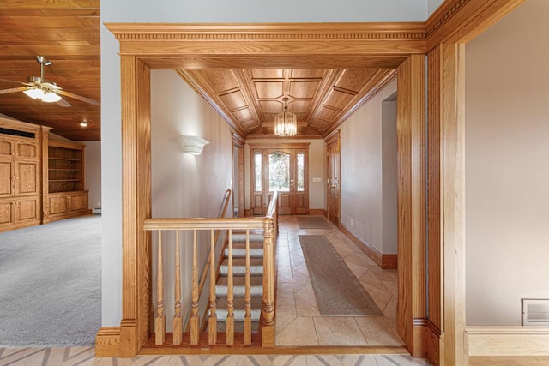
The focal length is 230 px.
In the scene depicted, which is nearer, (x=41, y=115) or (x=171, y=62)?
(x=171, y=62)

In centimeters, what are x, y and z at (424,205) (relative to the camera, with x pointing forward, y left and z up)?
(158, -103, -15)

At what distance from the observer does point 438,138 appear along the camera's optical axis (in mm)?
1476

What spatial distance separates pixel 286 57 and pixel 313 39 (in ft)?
0.72

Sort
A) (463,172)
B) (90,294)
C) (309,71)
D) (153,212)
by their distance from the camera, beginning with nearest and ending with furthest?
(463,172)
(153,212)
(90,294)
(309,71)

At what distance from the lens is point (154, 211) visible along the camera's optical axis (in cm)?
204

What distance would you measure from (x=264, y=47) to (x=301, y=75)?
2173 millimetres

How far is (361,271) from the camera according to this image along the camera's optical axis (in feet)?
10.1

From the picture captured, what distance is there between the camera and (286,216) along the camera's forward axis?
286 inches

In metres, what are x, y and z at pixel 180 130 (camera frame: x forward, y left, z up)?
(2.73, 1.12, 0.62)

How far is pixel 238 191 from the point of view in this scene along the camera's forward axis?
6852 mm

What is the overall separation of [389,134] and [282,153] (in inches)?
172

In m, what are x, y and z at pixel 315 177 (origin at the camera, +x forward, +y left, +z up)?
(7.35, -1.31, 0.19)

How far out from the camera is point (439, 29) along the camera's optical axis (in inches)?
57.1

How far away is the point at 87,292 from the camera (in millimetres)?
2465

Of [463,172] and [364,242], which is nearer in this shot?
[463,172]

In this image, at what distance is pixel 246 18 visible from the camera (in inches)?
63.5

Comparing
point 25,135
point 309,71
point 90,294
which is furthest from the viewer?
point 25,135

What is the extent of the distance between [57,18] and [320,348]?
4.05 meters

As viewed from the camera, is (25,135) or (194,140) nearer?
(194,140)

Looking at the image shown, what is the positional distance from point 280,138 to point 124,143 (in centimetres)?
597

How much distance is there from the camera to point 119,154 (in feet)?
5.23

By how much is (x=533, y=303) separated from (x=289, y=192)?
5946 mm
